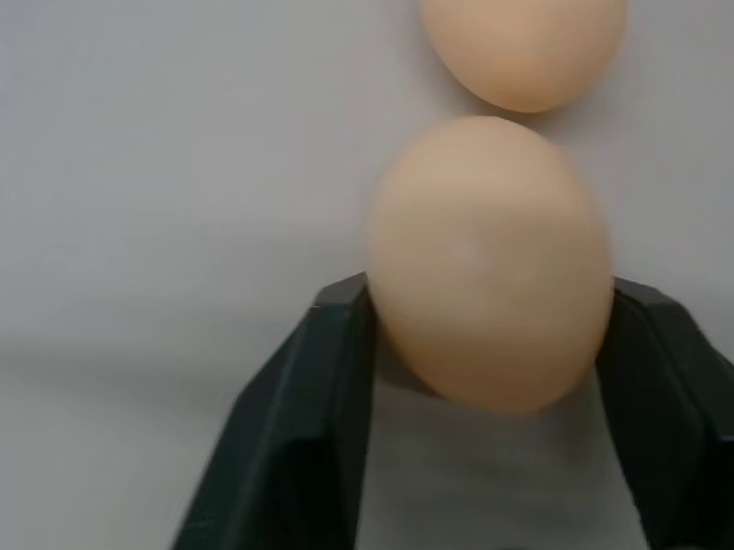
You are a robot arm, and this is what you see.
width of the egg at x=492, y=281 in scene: 38 millimeters
